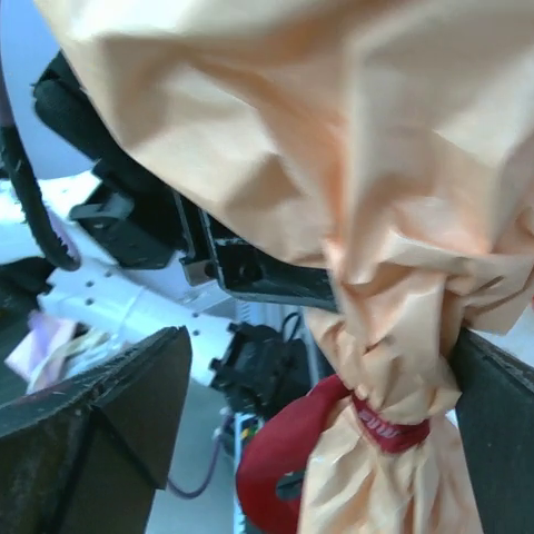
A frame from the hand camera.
### In order to align with the red ribbon at (279, 450), should the arm translate left or right?
left

### Range to the red ribbon at (279, 450)? Report lengths in cm. Roughly is fine. Just the number.
20

